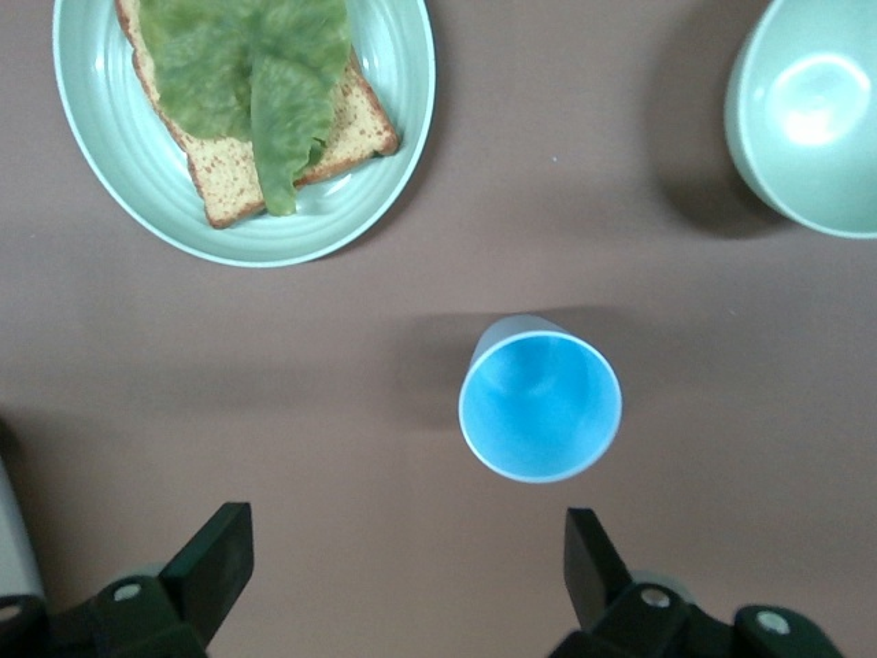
Query: I need the offset from my fingertips to the pale green bowl at column 799, row 103 along my own left/right, up/down and forward/back axes.
Result: right by 200 millimetres, then up by 174 millimetres, then forward by 132 millimetres
Query: I need the offset from my fingertips to the cup at column 540, row 394 along my own left/right, up/down and forward/back axes.
Result: right by 72 millimetres, then up by 10 millimetres, then forward by 174 millimetres
